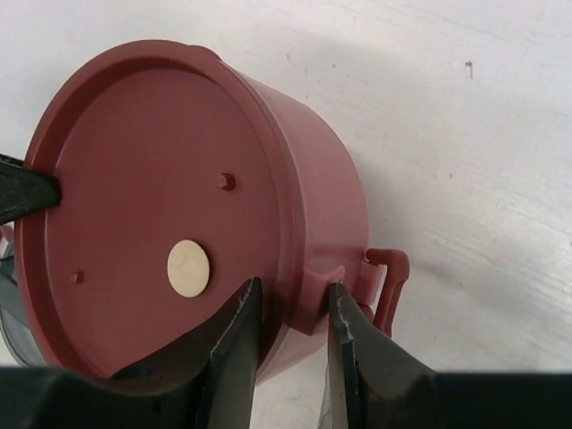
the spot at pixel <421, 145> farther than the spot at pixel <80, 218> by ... 3.3 in
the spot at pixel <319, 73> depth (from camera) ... 12.4 in
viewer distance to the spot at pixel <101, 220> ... 7.3 in
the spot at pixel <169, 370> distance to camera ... 3.0 in
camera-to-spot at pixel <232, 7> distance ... 14.0 in
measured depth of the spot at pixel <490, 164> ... 10.2 in
